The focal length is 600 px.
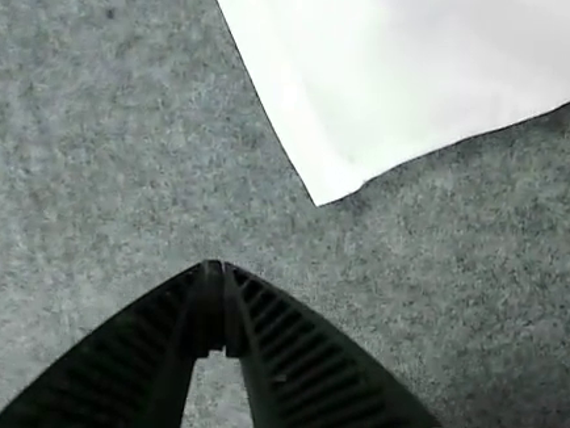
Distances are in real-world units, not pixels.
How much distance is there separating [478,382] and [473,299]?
3.5 cm

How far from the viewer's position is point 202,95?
0.746 ft

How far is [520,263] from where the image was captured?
0.24 metres

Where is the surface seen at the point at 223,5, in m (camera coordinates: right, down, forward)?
(-0.023, -0.078, 0.220)

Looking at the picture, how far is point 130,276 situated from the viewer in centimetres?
24.3

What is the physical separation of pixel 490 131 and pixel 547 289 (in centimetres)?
6.6

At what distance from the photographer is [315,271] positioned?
0.24 meters

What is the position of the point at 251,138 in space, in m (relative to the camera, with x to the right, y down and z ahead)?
(-0.013, -0.029, 0.231)

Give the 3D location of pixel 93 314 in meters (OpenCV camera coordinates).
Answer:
(-0.079, 0.042, 0.246)

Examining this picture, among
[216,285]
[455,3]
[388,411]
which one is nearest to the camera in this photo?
[388,411]

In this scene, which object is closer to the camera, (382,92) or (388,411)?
(388,411)

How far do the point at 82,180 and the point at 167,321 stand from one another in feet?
0.46

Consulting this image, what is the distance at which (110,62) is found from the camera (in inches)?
8.83

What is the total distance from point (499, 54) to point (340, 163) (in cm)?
7.0

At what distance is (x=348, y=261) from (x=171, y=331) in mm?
141

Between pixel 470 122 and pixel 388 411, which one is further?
pixel 470 122

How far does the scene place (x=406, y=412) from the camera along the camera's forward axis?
0.292 ft

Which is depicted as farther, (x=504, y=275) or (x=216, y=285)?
(x=504, y=275)

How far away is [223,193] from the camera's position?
23.6cm

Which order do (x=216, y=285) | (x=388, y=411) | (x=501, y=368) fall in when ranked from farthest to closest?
(x=501, y=368) → (x=216, y=285) → (x=388, y=411)

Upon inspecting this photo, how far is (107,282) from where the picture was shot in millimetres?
243

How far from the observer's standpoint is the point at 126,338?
104 mm

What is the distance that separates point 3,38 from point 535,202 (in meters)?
0.21
